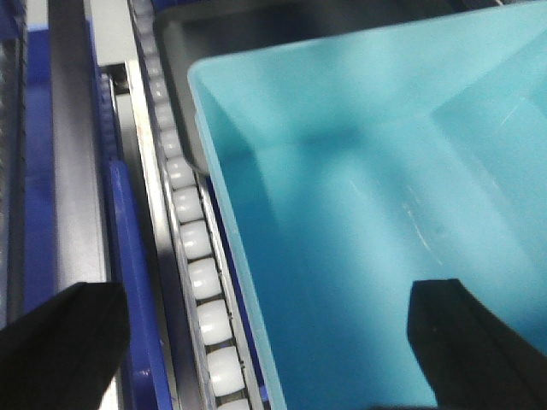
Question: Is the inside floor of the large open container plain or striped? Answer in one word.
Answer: Plain

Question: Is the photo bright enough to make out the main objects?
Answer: Yes, the lighting is good enough to see the main objects clearly.

Question: What's farther from the viewpoint: pixel (374, 37) or the blue bin @ (384, 171)?
Answer: The blue bin @ (384, 171).

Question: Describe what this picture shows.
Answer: An empty teal bin sits beside a metal rail with a row of white rollers, with a dark container behind it and black gripper fingers at the bottom edge.

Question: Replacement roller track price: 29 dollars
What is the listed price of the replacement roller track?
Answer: 29 dollars

Question: Distance, pixel (338, 113) to the blue bin @ (384, 171) in inches?
Answer: 2.5 inches.

Question: Pixel (389, 84) farther than pixel (348, 360) by in inches?
Answer: 1.9 inches.

Question: Looking at this photo, what's the depth of pixel (349, 336) in inches?
Answer: 12.0 inches.

